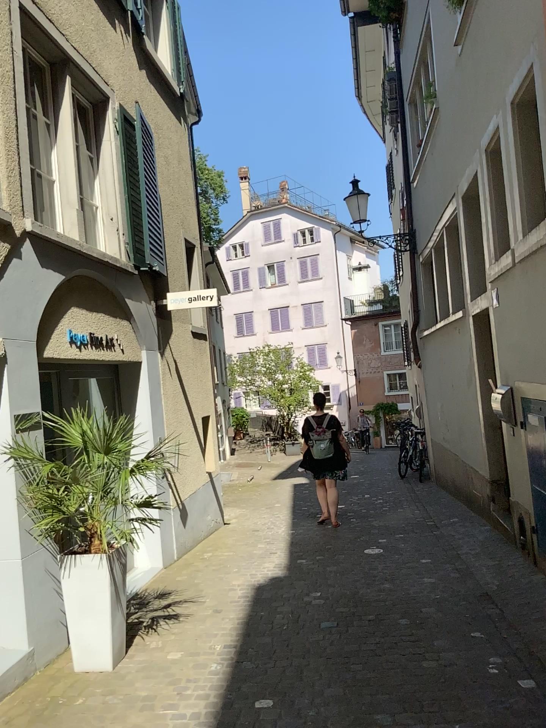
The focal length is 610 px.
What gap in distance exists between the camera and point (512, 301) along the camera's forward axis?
183 inches

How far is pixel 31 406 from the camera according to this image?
3.93 m

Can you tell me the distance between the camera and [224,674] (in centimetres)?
342

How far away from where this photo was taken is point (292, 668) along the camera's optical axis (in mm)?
3414

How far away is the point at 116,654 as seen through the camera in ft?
12.1

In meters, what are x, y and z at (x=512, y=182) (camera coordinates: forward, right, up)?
(4.44, 1.74, 1.32)

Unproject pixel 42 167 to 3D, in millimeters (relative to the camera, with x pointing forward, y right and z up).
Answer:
(4375, -1672, 1402)

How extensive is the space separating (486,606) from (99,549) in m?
2.63

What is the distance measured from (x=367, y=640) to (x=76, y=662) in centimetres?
179

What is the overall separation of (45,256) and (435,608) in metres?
3.67

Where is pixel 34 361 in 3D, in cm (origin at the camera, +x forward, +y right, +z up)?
(395, -157, 0)

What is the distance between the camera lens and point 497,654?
3.42 meters

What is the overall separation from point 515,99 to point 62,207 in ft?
11.2

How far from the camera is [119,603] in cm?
377

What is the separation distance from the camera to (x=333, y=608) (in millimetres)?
4355

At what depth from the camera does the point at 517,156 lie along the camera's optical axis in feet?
14.1
